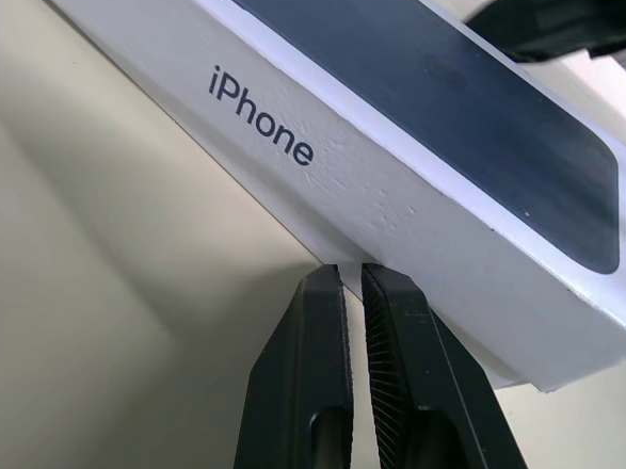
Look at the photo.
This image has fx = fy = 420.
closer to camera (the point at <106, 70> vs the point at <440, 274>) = the point at <440, 274>
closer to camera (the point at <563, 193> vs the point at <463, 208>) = the point at <463, 208>
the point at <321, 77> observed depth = 8.8 cm
